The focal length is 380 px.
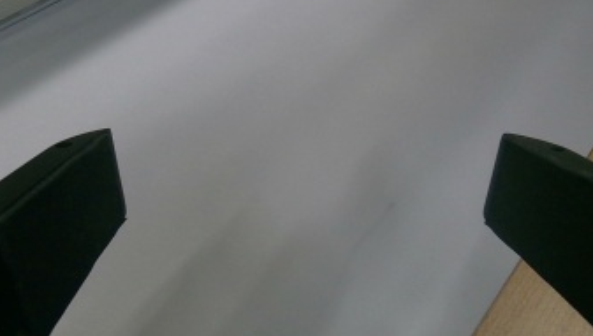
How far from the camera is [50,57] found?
171 mm

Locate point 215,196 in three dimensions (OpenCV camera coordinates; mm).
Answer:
(-31, 11, 143)

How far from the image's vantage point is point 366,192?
0.489 ft

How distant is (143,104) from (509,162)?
0.140 meters

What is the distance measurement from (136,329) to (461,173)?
132 mm

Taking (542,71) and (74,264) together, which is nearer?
(74,264)

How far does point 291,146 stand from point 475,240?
0.077m

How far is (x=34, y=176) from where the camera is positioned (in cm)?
6.7

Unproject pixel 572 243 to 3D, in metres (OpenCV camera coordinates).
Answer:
(0.047, 0.013, 0.068)

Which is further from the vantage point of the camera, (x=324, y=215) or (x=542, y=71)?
(x=542, y=71)

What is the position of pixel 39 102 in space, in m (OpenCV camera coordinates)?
(-0.112, -0.028, 0.158)

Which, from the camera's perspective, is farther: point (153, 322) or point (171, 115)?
point (171, 115)

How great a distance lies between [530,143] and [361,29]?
136mm

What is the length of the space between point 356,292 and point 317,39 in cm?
12.2

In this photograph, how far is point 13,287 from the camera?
0.059 m

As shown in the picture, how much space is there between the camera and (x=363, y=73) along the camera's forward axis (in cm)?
18.1

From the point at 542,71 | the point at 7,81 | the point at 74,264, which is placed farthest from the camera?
the point at 542,71

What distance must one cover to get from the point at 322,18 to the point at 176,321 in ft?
0.515

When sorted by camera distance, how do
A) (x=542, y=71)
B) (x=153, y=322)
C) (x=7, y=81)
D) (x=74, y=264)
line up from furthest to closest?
(x=542, y=71) → (x=7, y=81) → (x=153, y=322) → (x=74, y=264)

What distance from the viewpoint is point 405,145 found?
0.162 metres

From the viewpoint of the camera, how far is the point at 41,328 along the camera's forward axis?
0.064 metres

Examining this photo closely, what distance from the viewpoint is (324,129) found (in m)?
0.163

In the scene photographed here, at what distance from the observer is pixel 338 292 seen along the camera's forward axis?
12.9 cm
